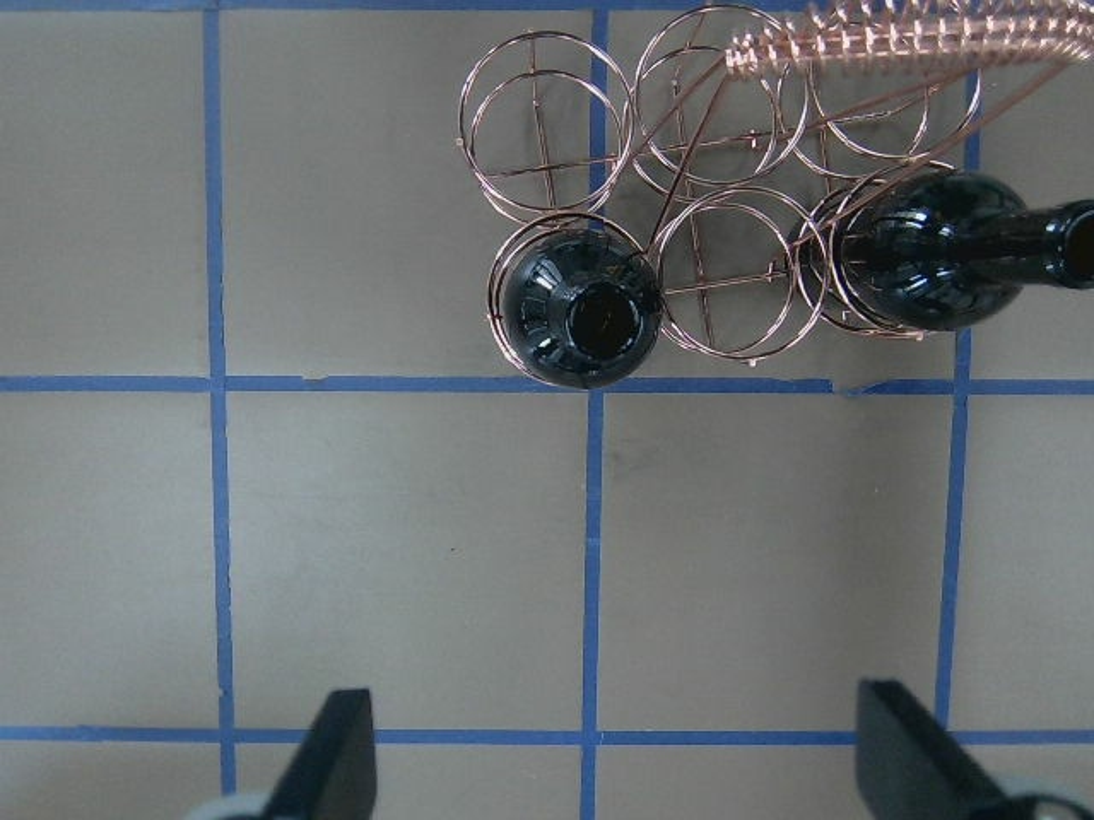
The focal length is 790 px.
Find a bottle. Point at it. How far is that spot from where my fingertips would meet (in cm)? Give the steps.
Where the fingertips would meet: pixel (610, 701), depth ≈ 16.0 cm
Bottle: pixel (935, 255), depth ≈ 33.2 cm
Ahead = object depth - fingertip depth = 33.2 - 16.0 = 17.2 cm
Right of the fingertips ≈ 14.8 cm
Down from the fingertips ≈ -12.3 cm
Distance = sqrt(ahead^2 + right^2 + down^2) = sqrt(17.2^2 + 14.8^2 + (-12.3)^2) = 25.8 cm
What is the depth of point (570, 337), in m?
0.255
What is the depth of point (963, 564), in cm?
52.0
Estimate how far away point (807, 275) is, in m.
0.458
